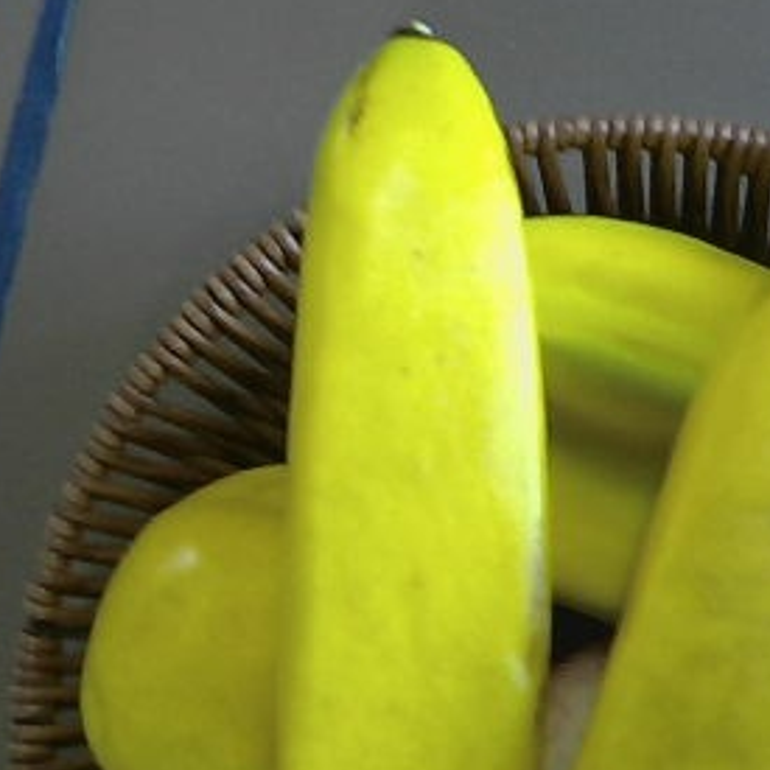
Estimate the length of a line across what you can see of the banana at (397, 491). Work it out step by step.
Real size ~ 3.4 cm
Opposite edges: (292, 490), (541, 494)
Size in the image = sqrt((541 - 292)**2 + (494 - 490)**2) = 249 px
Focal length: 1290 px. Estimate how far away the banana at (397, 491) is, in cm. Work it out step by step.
Distance from the camera = focal length * real size / size in the image = 1290 * 3.4 / 249 = 17.6 cm
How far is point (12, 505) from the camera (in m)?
0.299
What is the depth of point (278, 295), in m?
0.257
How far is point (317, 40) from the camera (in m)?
0.305
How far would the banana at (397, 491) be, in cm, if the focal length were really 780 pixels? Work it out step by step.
Distance from the camera = focal length * real size / size in the image = 780 * 3.4 / 249 = 10.7 cm
